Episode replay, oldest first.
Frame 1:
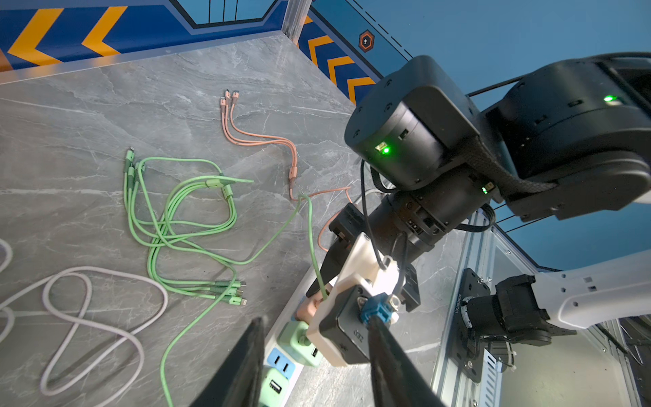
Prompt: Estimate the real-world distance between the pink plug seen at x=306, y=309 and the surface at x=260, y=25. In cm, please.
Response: ~68.0 centimetres

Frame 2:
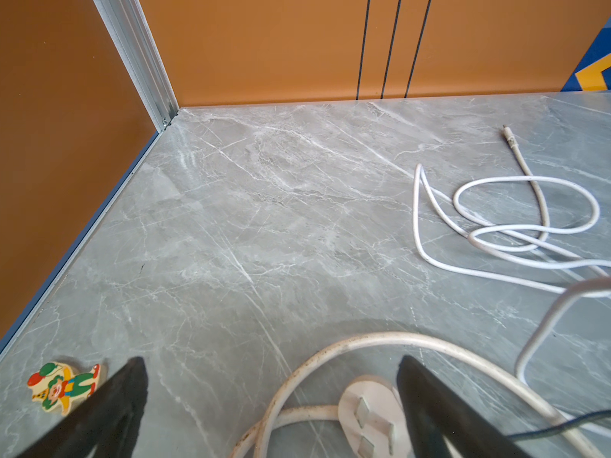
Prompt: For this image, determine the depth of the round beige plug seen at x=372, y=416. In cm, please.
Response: That's 13.9 centimetres.

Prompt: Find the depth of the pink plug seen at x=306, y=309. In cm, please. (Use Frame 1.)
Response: Looks like 24.3 centimetres.

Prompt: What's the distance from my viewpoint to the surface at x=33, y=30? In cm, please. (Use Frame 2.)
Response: Roughly 22.9 centimetres from the viewpoint.

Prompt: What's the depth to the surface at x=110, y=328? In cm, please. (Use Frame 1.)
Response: Around 22.7 centimetres.

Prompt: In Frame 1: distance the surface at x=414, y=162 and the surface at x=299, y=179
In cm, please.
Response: Roughly 29.3 centimetres.

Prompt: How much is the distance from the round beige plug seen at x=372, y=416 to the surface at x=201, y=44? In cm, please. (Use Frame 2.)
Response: Best guess: 47.3 centimetres.

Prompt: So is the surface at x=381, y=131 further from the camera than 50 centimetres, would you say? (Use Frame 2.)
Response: Nope.

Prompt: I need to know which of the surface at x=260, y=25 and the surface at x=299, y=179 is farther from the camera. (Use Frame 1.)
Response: The surface at x=260, y=25 sits farther back.

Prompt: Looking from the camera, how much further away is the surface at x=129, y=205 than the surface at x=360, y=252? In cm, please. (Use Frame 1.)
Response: About 9.7 centimetres.

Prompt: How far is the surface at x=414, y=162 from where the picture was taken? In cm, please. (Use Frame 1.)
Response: The depth is 15.7 centimetres.

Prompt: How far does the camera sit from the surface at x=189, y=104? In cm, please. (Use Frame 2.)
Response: 45.0 centimetres, roughly.

